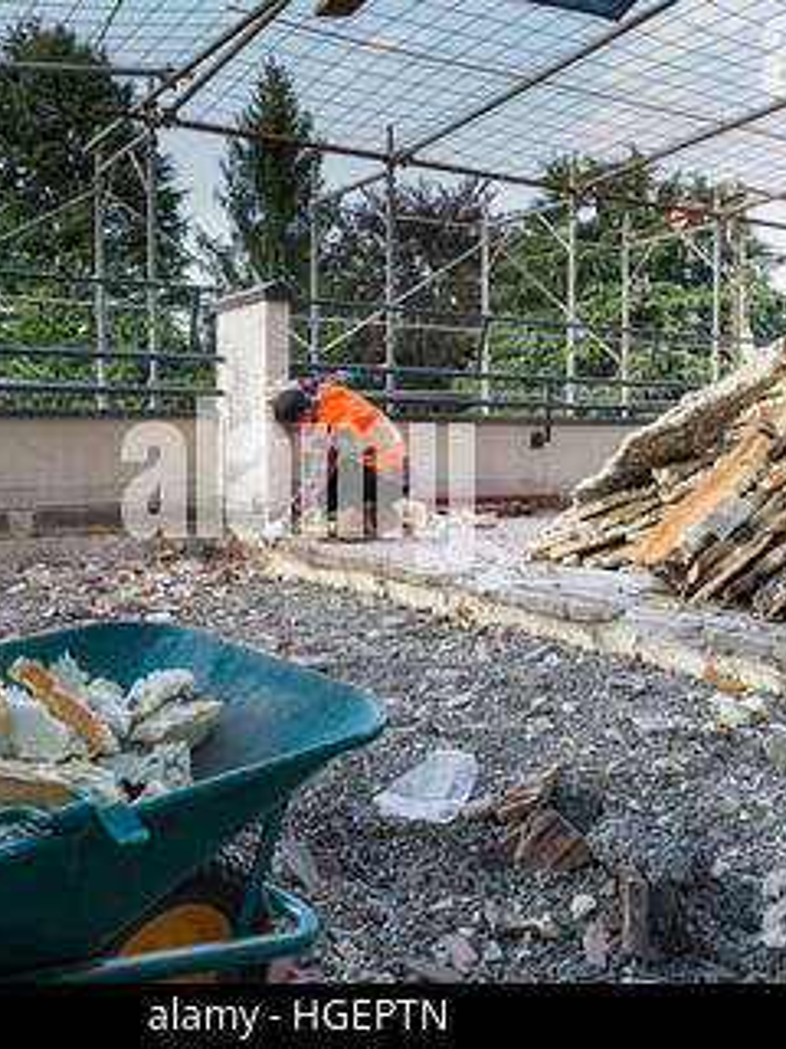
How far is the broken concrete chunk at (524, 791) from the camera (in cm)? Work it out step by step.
Opposite edges: (494, 817), (563, 767)
Real span ≈ 22.5 cm
Span in pixels = sqrt((563 - 494)^2 + (817 - 767)^2) = 85 px
Focal length ≈ 890 px
Distance from the camera = focal length * real span / span in pixels = 890 * 22.5 / 85 = 235.6 cm
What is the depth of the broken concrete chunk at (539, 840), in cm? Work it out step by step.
Opposite edges: (497, 845), (588, 845)
Real span ≈ 22.2 cm
Span in pixels = 588 - 497 = 91 px
Distance from the camera = focal length * real span / span in pixels = 890 * 22.2 / 91 = 217.1 cm
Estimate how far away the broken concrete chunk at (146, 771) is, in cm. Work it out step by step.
Opposite edges: (104, 767), (188, 747)
Real span ≈ 16.9 cm
Span in pixels = sqrt((188 - 104)^2 + (767 - 747)^2) = 86 px
Distance from the camera = focal length * real span / span in pixels = 890 * 16.9 / 86 = 174.9 cm
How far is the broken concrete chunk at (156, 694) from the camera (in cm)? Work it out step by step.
Opposite edges: (127, 706), (192, 673)
Real span ≈ 16.5 cm
Span in pixels = sqrt((192 - 127)^2 + (706 - 673)^2) = 73 px
Distance from the camera = focal length * real span / span in pixels = 890 * 16.5 / 73 = 201.2 cm
